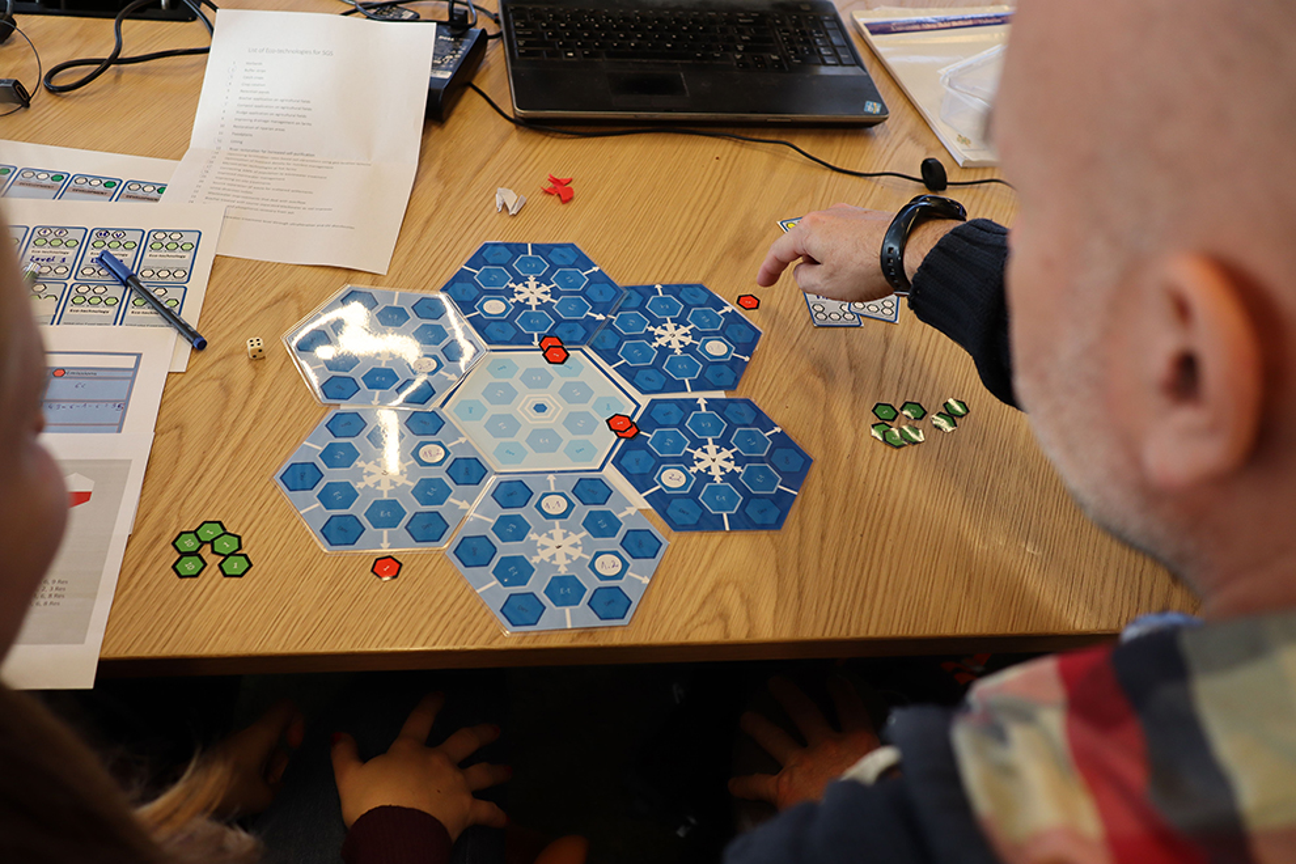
In the real world, how wide is the black wristwatch? In centimetres, please. Format: JSON

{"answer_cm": 1.8}

Need the green plastic token pile near column 911, row 418's length. In centimetres, please. Format: JSON

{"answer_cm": 7.5}

At what distance from the camera does the blue pen appear? In centimetres, please. Format: JSON

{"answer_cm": 86.9}

